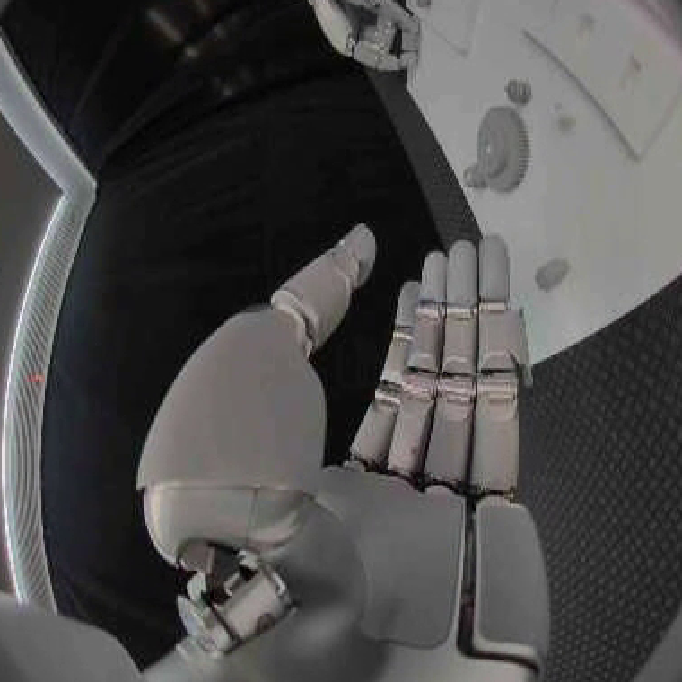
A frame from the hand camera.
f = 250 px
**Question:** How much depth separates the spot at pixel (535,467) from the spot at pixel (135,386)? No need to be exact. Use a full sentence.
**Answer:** From the viewpoint, the spot at pixel (135,386) is farther than the spot at pixel (535,467) by approximately 0.45 meters.

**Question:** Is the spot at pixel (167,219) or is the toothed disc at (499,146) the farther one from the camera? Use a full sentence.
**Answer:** Checking the spot at pixel (167,219) against the toothed disc at (499,146), the farther from the camera turns out to be the spot at pixel (167,219).

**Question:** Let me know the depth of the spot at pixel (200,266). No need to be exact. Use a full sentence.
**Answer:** The depth of the spot at pixel (200,266) is 0.77 meters.

